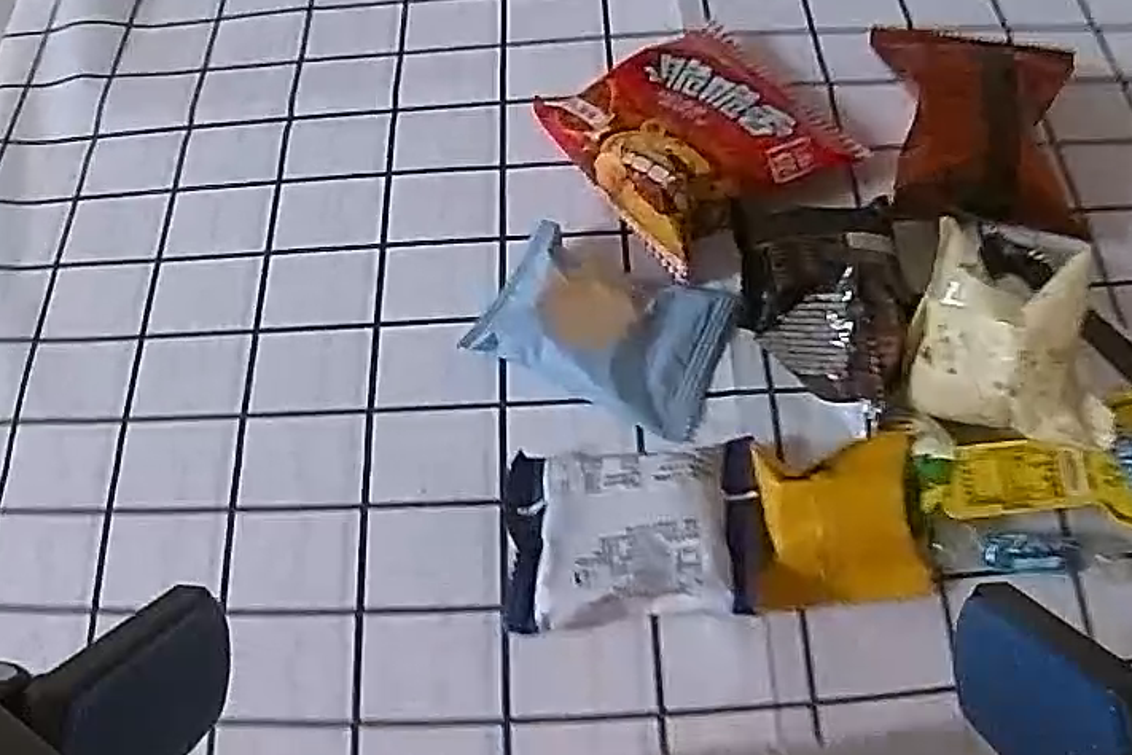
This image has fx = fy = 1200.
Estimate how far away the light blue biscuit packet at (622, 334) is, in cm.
44.1
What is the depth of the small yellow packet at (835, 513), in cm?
38.3
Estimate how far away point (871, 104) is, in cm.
50.3
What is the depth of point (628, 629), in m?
0.370
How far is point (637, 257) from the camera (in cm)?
45.9
